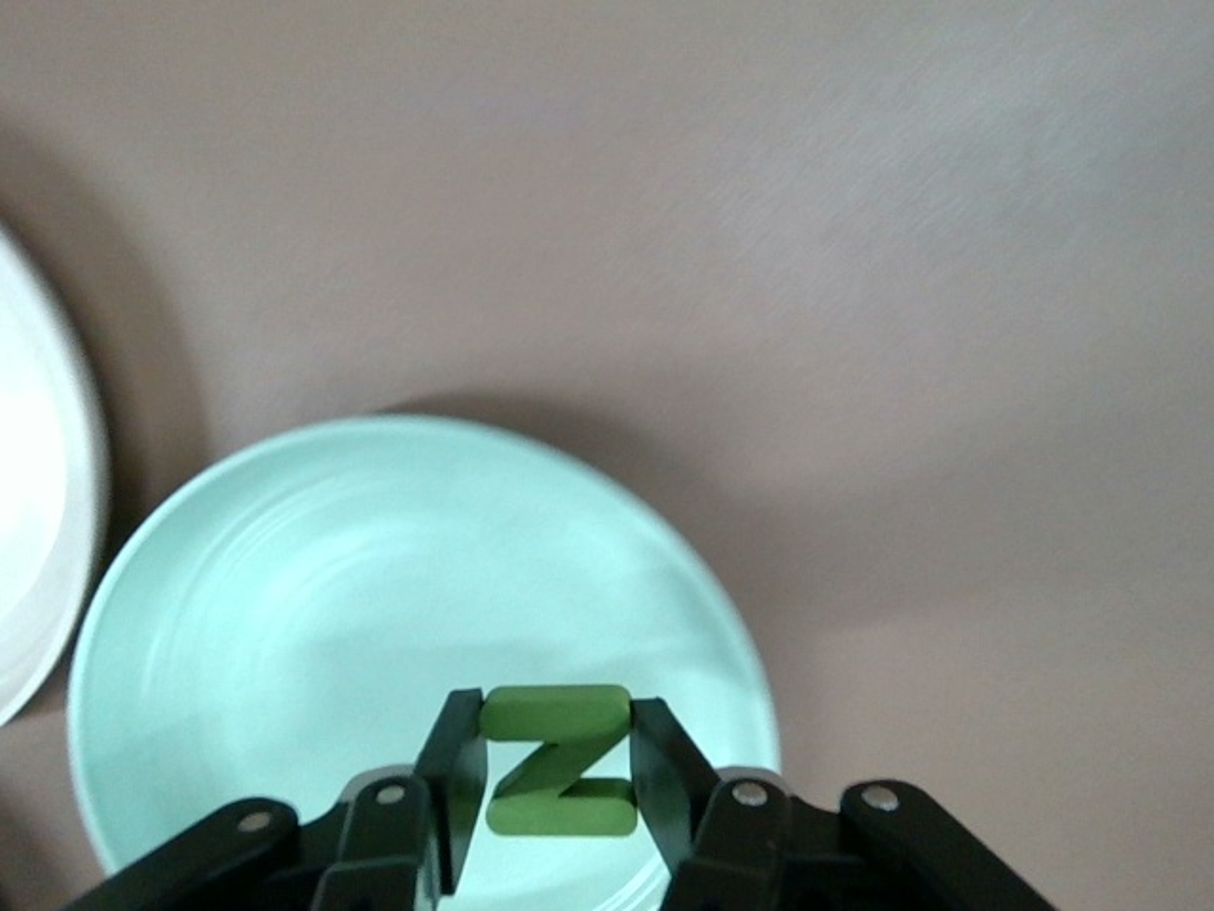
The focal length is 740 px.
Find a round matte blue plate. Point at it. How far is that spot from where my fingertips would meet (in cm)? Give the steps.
Where the fingertips would meet: at (562, 726), depth ≈ 16.4 cm
Round matte blue plate: at (365, 568), depth ≈ 21.7 cm
Forward = object depth − fingertip depth = 21.7 − 16.4 = 5.3 cm
Right of the fingertips ≈ -6.2 cm
Down from the fingertips ≈ -2.7 cm
Total distance = √(forward² + right² + down²) = √(5.3² + (-6.2)² + (-2.7)²) = 8.6 cm
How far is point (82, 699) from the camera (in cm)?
21.0
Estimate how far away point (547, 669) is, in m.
0.219
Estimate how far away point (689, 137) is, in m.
0.193
